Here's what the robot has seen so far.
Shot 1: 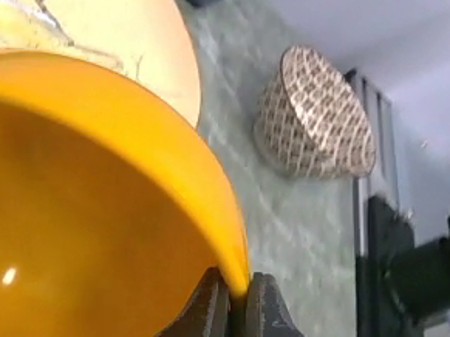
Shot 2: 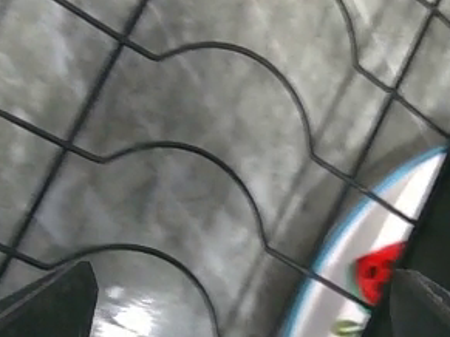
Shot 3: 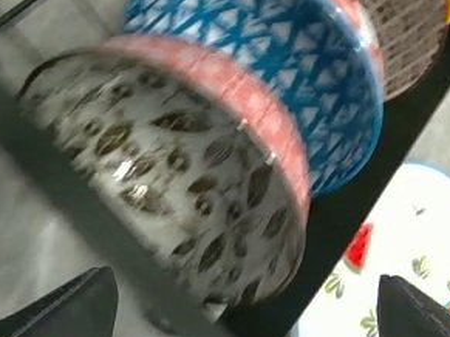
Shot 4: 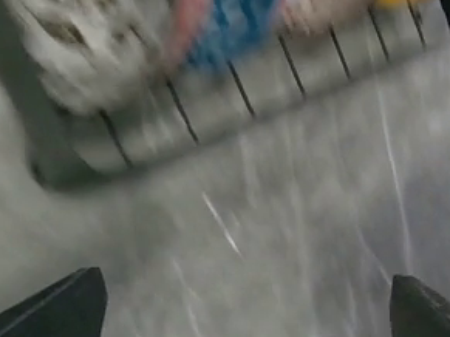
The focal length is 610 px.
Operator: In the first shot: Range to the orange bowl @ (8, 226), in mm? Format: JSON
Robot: {"answer_mm": 193}
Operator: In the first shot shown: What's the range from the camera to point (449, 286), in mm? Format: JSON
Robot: {"answer_mm": 488}
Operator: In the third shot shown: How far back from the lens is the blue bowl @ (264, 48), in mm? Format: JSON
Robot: {"answer_mm": 296}
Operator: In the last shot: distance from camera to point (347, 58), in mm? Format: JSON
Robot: {"answer_mm": 377}
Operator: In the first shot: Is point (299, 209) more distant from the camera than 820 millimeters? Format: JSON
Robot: {"answer": false}
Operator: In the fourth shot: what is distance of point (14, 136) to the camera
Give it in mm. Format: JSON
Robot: {"answer_mm": 278}
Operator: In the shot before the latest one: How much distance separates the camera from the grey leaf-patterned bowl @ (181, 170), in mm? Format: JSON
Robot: {"answer_mm": 263}
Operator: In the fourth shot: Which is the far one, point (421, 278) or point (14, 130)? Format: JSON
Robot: {"answer": "point (421, 278)"}
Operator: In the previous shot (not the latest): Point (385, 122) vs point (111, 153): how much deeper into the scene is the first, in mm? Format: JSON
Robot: {"answer_mm": 63}
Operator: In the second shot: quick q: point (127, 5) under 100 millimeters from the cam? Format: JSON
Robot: {"answer": false}
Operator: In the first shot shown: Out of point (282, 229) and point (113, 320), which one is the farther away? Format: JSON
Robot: {"answer": "point (282, 229)"}
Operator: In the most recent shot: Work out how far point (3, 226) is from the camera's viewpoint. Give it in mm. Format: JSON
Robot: {"answer_mm": 269}
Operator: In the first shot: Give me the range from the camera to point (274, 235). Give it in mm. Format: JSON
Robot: {"answer_mm": 455}
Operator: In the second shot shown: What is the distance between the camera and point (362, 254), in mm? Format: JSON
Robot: {"answer_mm": 233}
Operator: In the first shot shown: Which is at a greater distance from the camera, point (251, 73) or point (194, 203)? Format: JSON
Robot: {"answer": "point (251, 73)"}
